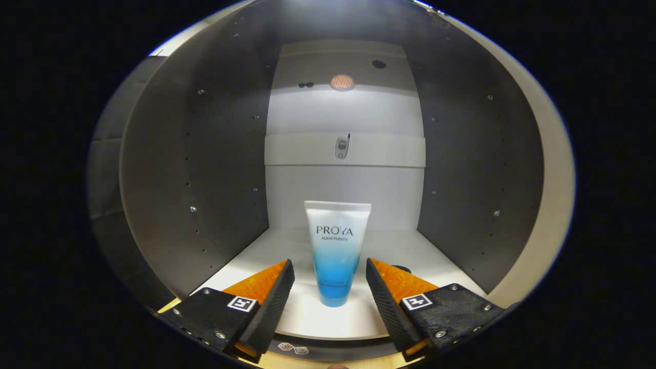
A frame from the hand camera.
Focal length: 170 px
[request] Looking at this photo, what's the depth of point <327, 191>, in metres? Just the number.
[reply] 0.322
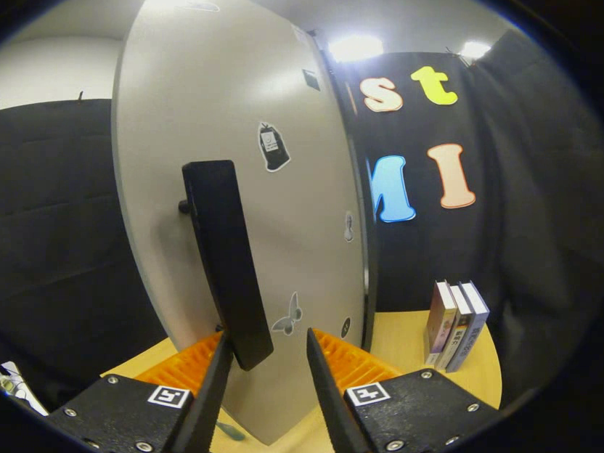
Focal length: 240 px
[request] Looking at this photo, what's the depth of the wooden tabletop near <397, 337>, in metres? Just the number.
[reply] 0.622
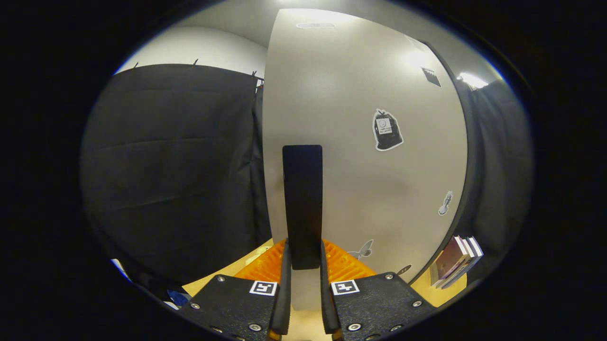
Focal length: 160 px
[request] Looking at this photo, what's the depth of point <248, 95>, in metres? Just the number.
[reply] 1.043
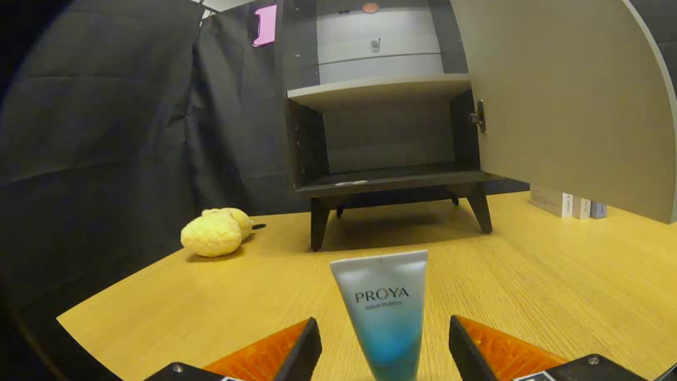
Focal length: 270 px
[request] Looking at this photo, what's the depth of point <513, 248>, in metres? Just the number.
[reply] 0.337
